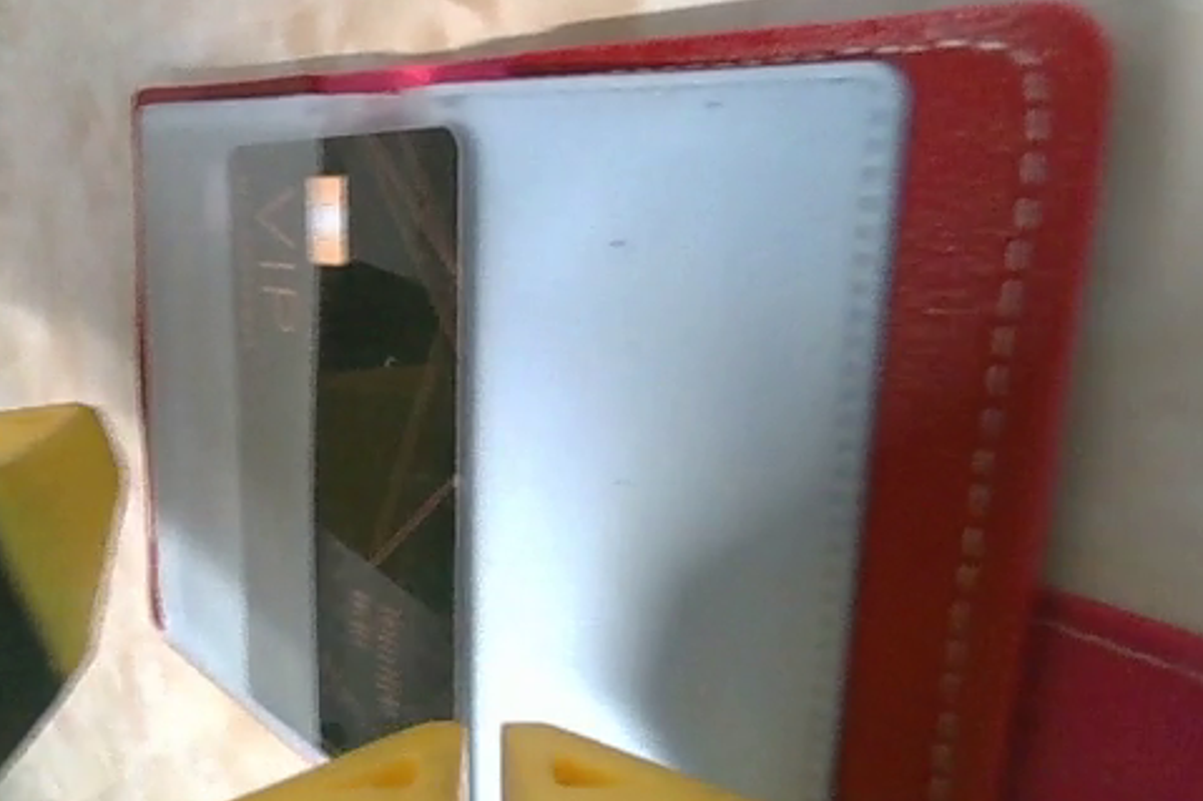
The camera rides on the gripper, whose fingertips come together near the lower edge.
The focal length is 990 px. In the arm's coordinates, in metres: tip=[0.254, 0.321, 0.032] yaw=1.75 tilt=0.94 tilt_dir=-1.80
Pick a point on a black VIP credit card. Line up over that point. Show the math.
Black VIP credit card: pixel (342, 217)
Where the gripper would land: (607, 721)
Gap right in the image ≈ -0.046 m
Gap up in the image ≈ 0.054 m
Image right, in the arm's axes = (cos(yaw), sin(yaw)) = (cos(1.75), sin(1.75)) = (-0.178, 0.984)
Image up, in the arm's axes = (-sin(yaw), cos(yaw)) = (-0.984, -0.178)
Move = gap right × image right + gap up × image up = -0.046 × (-0.178, 0.984) + 0.054 × (-0.984, -0.178) = (-0.045, -0.055) m
Target = tip + move = (0.254, 0.321) + (-0.045, -0.055) = (0.209, 0.266) m
Distance to move = √((-0.045)² + (-0.055)²) = 0.071 m
Lined up to begin with (within 0.02 m)? 0.071 ≥ 0.02, so no
